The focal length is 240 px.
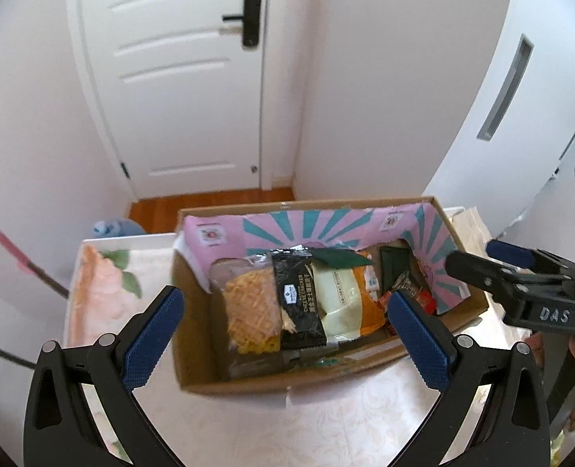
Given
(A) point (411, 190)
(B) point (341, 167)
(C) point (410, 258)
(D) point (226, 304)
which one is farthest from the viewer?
(B) point (341, 167)

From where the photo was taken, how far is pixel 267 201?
1.356 m

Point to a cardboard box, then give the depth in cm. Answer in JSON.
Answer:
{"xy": [270, 385], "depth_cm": 14.8}

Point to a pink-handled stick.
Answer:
(14, 254)

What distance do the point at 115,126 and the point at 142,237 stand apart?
949mm

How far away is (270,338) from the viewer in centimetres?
19.9

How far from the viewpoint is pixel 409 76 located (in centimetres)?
31.6

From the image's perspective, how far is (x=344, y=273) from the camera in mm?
255

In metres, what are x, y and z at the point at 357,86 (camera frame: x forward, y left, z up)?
(0.506, -0.175, 0.362)

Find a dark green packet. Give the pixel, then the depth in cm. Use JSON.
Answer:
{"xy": [340, 258], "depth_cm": 27.0}

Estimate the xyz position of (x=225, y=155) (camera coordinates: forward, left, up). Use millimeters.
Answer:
(1144, 311, 388)

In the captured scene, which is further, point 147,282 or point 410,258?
point 410,258

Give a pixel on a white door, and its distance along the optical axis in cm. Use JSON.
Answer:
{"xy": [176, 77], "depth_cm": 74.3}

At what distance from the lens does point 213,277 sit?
0.283 metres

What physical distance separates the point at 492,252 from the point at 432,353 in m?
0.186

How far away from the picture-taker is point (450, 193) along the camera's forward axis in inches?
14.58

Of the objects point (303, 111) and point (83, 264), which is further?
point (303, 111)

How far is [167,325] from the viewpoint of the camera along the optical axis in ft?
0.290

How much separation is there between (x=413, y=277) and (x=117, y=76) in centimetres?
115.4

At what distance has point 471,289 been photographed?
21.2cm
